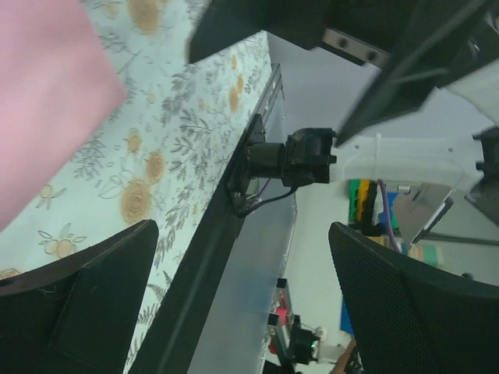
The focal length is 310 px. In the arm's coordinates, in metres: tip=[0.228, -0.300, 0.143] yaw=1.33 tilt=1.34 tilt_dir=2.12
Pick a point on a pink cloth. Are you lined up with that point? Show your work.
Pink cloth: at (61, 87)
Spot straight below the gripper: (44, 210)
Error right in the picture ≈ 0.008 m
Error up in the picture ≈ 0.076 m
Picture right, in the arm's axes = (cos(yaw), sin(yaw)) = (cos(1.33), sin(1.33)) = (0.238, 0.971)
Picture up, in the arm's axes = (-sin(yaw), cos(yaw)) = (-0.971, 0.238)
Move = error right · picture right + error up · picture up = 0.008 · (0.238, 0.971) + 0.076 · (-0.971, 0.238) = (-0.072, 0.026) m
Goal = tip + move = (0.228, -0.300) + (-0.072, 0.026) = (0.156, -0.274) m
Length of the move = √((-0.072)² + 0.026²) = 0.077 m
Lined up (within 0.02 m)? 0.077 ≥ 0.02, so no
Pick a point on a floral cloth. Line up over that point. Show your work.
Floral cloth: at (153, 163)
Spot straight below the gripper: (44, 210)
Error right in the picture ≈ 0.113 m
Error up in the picture ≈ 0.028 m
Picture right, in the arm's axes = (cos(yaw), sin(yaw)) = (cos(1.33), sin(1.33)) = (0.238, 0.971)
Picture up, in the arm's axes = (-sin(yaw), cos(yaw)) = (-0.971, 0.238)
Move = error right · picture right + error up · picture up = 0.113 · (0.238, 0.971) + 0.028 · (-0.971, 0.238) = (0.000, 0.116) m
Goal = tip + move = (0.228, -0.300) + (0.000, 0.116) = (0.228, -0.184) m
Length of the move = √(0.000² + 0.116²) = 0.116 m
Lined up already (within 0.02 m)? 0.116 ≥ 0.02, so no
